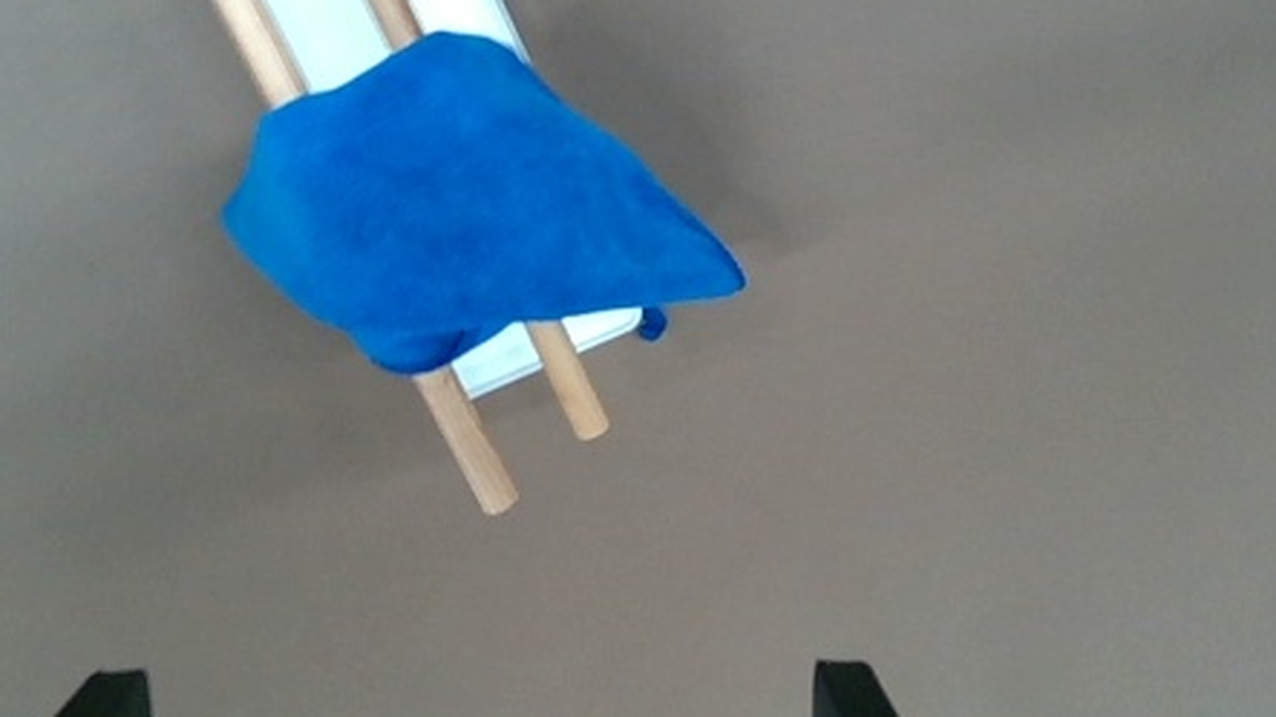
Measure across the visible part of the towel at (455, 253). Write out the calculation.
Physical span: about 12.2 cm
Opposite edges: (364, 350), (583, 117)
Span in the image = sqrt((583 - 364)^2 + (350 - 117)^2) = 320 px
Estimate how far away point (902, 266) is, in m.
0.535
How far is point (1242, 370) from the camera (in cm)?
55.3
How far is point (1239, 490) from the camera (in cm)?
57.2
